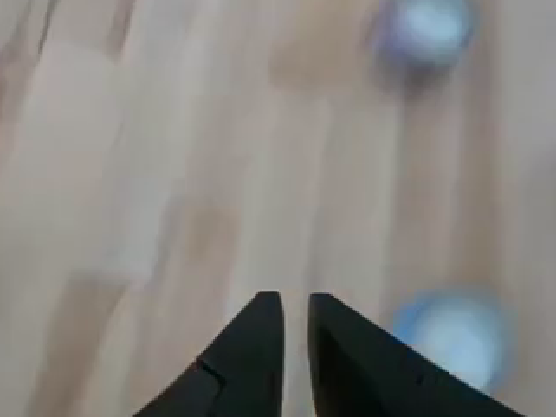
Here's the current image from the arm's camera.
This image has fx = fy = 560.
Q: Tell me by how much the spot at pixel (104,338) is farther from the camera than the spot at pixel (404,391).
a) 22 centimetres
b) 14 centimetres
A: a
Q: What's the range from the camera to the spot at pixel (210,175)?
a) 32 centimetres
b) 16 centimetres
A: a
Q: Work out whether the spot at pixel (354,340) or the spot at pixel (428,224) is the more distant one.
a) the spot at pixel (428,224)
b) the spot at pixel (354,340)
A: a
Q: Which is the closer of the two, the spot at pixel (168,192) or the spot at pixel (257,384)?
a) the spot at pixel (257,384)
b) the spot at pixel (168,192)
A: a
